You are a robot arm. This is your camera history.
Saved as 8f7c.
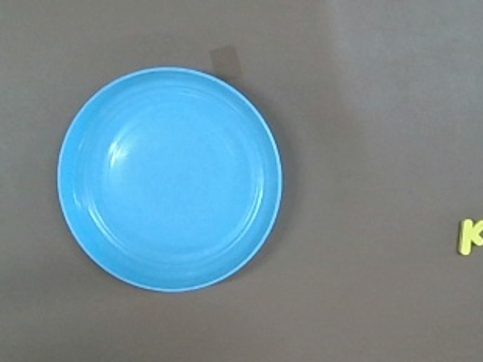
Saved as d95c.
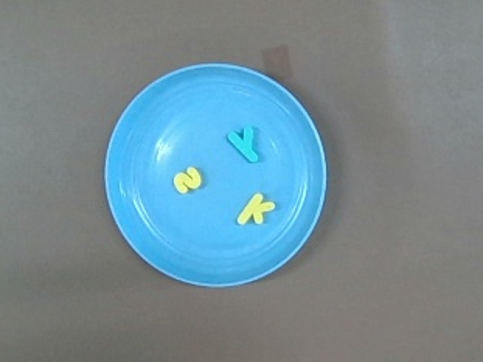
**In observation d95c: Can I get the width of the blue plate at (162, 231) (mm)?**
~199 millimeters.

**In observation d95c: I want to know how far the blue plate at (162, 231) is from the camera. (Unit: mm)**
~558 millimeters.

